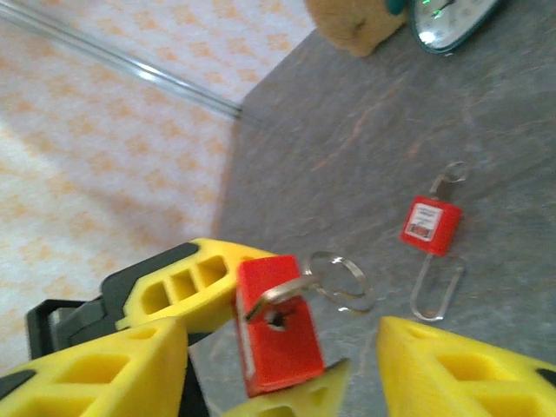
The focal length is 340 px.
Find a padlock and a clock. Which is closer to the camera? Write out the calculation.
Padlock: at (281, 355), depth ≈ 10.0 cm
Clock: at (443, 23), depth ≈ 32.9 cm
Comparison: 10.0 < 32.9
Closer: padlock
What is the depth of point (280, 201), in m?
0.58
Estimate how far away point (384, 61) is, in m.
0.45
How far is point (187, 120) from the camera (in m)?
0.89
